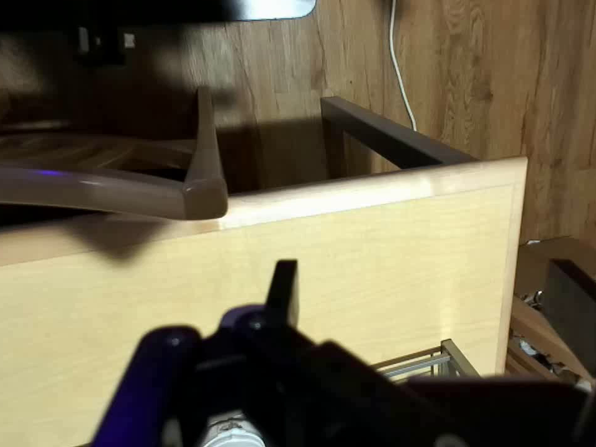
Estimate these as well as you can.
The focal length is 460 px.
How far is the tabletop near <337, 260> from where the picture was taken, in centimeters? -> 50.6 centimeters.
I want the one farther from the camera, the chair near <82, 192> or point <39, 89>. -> Point <39, 89>.
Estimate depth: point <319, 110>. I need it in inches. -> 45.9 inches.
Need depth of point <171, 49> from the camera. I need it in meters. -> 1.047 meters.
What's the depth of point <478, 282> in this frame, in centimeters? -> 56.3 centimeters.
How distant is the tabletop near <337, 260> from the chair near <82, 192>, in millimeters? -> 259 millimeters.
